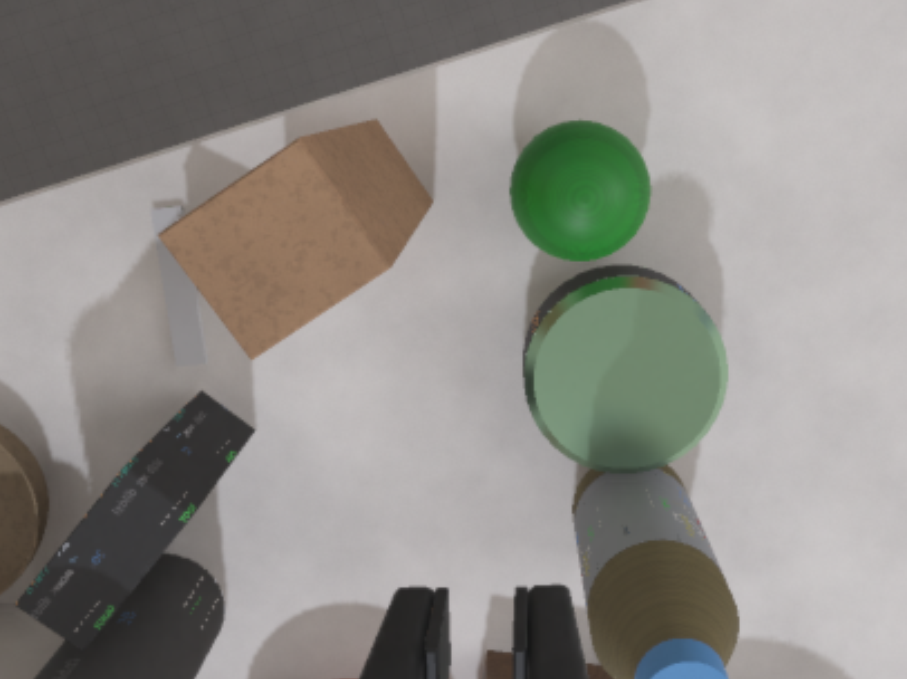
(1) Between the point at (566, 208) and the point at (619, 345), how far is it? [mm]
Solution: approx. 66 millimeters
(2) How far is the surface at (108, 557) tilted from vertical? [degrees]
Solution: approx. 90°
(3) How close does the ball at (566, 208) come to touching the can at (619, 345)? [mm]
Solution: approx. 9 millimeters
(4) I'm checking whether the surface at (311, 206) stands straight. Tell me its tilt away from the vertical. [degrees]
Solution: approx. 90°
